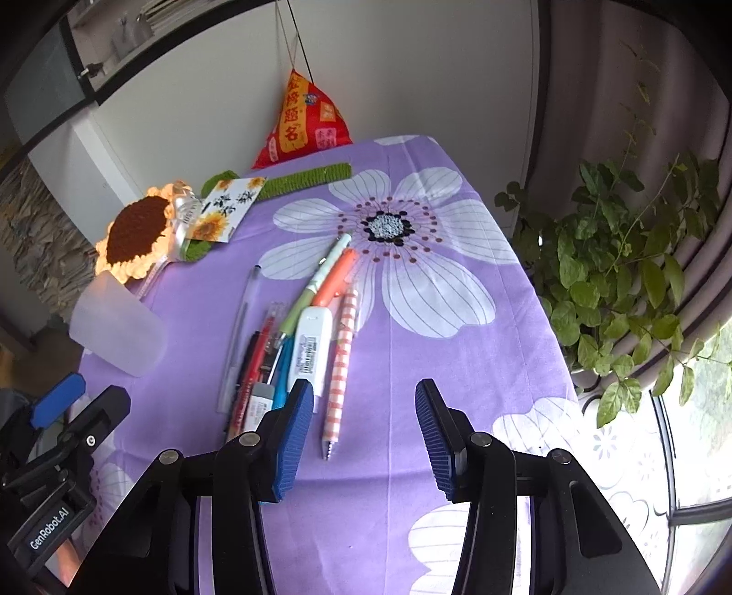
The pink checked pen seen at (341, 365) is at a depth of 19.2 centimetres.
Seen from the camera, the table seen at (458, 283) lies at a depth of 22.1 centimetres.
Of the point at (320, 269) and the white correction tape seen at (311, 348), the one in front from the camera's view is the white correction tape seen at (311, 348).
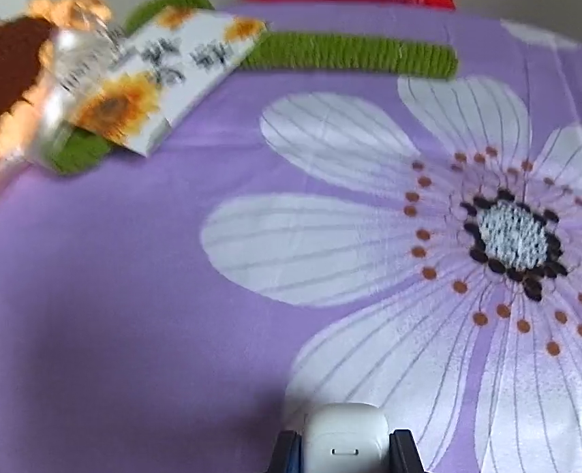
The point at (527, 18) is at a depth of 43.2 centimetres.
Seen from the camera, the purple cloth seen at (129, 345) lies at a depth of 16.1 centimetres.
Of the point at (253, 245) and the point at (478, 75), the one in front from the camera's view is the point at (253, 245).
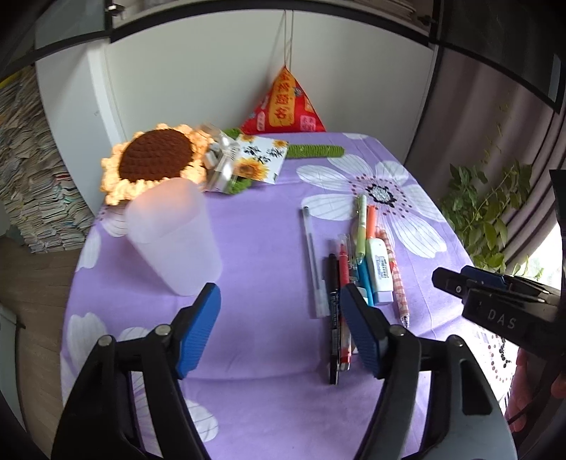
The frosted plastic cup seen at (175, 236) is at a depth of 14.3 centimetres.
Seen from the camera, the pens seen at (334, 276) lies at a depth of 22.6 centimetres.
Of the crocheted sunflower seen at (155, 159) and the point at (279, 119), the one in front from the camera's view is the crocheted sunflower seen at (155, 159).
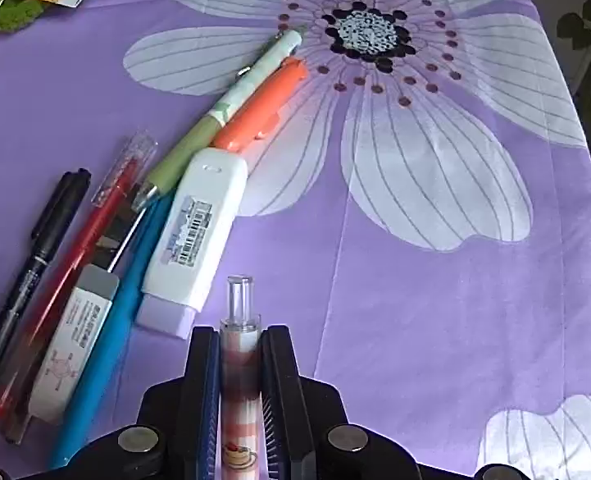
The pink checked pen seen at (239, 479) is at a depth of 11.8 centimetres.
Seen from the camera, the point at (54, 422) lies at a depth of 17.3 centimetres.
Of the point at (458, 345) and the point at (296, 396), the one in front from the camera's view is the point at (296, 396).
